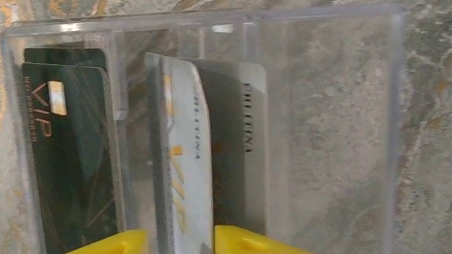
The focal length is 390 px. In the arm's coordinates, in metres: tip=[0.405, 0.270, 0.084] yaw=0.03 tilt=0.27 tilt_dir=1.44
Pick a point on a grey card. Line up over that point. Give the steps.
Grey card: pixel (238, 142)
Spot straight below the gripper: (177, 225)
Error right in the image ~ 0.015 m
Error up in the image ~ 0.024 m
Image right, in the arm's axes = (cos(yaw), sin(yaw)) = (cos(0.03), sin(0.03)) = (1.000, 0.030)
Image up, in the arm's axes = (-sin(yaw), cos(yaw)) = (-0.030, 1.000)
Move = error right * image right + error up * image up = 0.015 * (1.000, 0.030) + 0.024 * (-0.030, 1.000) = (0.014, 0.024) m
New position = tip + move = (0.405, 0.270) + (0.014, 0.024) = (0.419, 0.294) m
Distance to move = sqrt(0.014**2 + 0.024**2) = 0.028 m
Already lined up (within 0.02 m)? 0.028 >= 0.02, so no
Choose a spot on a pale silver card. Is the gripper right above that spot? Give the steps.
Pale silver card: pixel (188, 142)
Spot straight below the gripper: (177, 225)
Error right in the image ~ 0.003 m
Error up in the image ~ 0.024 m
Image right, in the arm's axes = (cos(yaw), sin(yaw)) = (cos(0.03), sin(0.03)) = (1.000, 0.030)
Image up, in the arm's axes = (-sin(yaw), cos(yaw)) = (-0.030, 1.000)
Move = error right * image right + error up * image up = 0.003 * (1.000, 0.030) + 0.024 * (-0.030, 1.000) = (0.002, 0.024) m
New position = tip + move = (0.405, 0.270) + (0.002, 0.024) = (0.407, 0.294) m
Distance to move = sqrt(0.002**2 + 0.024**2) = 0.024 m
Lined up (within 0.02 m)? 0.024 >= 0.02, so no
